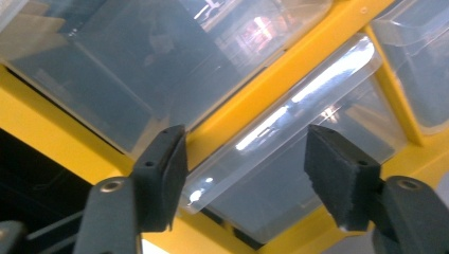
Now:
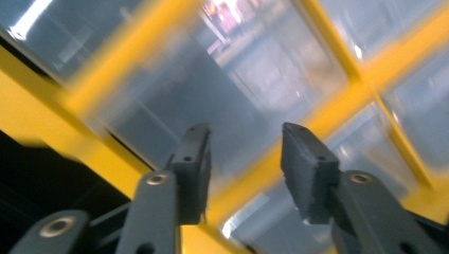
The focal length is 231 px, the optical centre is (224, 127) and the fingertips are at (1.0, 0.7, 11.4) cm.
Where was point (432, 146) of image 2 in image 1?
[429, 97]
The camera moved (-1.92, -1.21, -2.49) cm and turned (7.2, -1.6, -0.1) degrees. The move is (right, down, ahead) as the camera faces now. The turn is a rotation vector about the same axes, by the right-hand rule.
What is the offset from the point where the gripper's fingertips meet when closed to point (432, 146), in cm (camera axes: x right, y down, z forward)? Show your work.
Match in image 1: (429, 97)
Lens distortion: small
Without the rotation = (429, 97) rotated by (-7.2, 1.6, 0.1) degrees = (439, 126)
Parallax in y = 126 − 146 = -20 px
Pixels from centre = 126 − 127 = -1 px
Depth = (focal length × move down − pixels from centre × move ahead) / parallax = (231 × (-1.21) − (-1) × (-2.49)) / (-20) = (-279.51 − 2.49) / (-20) = -282 / (-20) = 14.1 cm
Right of the camera ≈ 12.9 cm
Down from the camera ≈ 1.2 cm
Offset = (right, down, depth) − fingertips = (12.9, 1.2, 14.1) − (1.0, 0.7, 11.4) = (11.9, 0.5, 2.7) cm
Is that point where the fingertips would close? no
